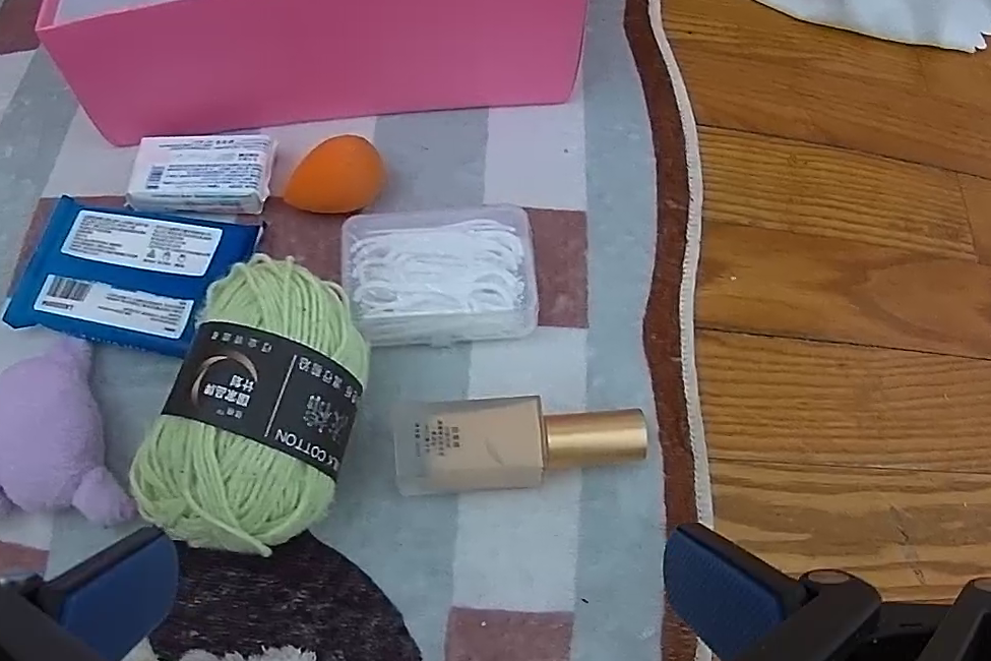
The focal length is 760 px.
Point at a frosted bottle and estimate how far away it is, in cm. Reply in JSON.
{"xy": [476, 446], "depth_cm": 31.5}
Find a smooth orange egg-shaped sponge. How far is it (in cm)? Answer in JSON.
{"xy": [335, 174], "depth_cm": 37.1}
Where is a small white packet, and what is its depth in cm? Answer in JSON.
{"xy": [203, 171], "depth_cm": 39.0}
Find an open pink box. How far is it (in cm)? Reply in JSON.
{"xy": [321, 52], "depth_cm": 36.5}
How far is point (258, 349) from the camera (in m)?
0.295
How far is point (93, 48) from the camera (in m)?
0.343
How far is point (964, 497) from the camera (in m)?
0.322
